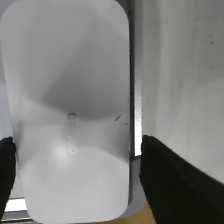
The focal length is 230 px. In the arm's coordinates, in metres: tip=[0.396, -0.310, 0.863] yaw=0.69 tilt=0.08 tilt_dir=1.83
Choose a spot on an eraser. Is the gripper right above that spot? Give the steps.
Eraser: at (67, 107)
Where the gripper would land: (77, 151)
Offset right in the image: about -0.005 m
Offset up in the image: about 0.025 m
Image right, in the arm's axes = (cos(yaw), sin(yaw)) = (cos(0.69), sin(0.69)) = (0.771, 0.637)
Image up, in the arm's axes = (-sin(yaw), cos(yaw)) = (-0.637, 0.771)
Move = offset right * image right + offset up * image up = -0.005 * (0.771, 0.637) + 0.025 * (-0.637, 0.771) = (-0.020, 0.016) m
Target = tip + move = (0.396, -0.310) + (-0.020, 0.016) = (0.376, -0.294) m
Length of the move = sqrt((-0.020)^2 + 0.016^2) = 0.026 m
Lined up (within 0.02 m)? 0.026 >= 0.02, so no
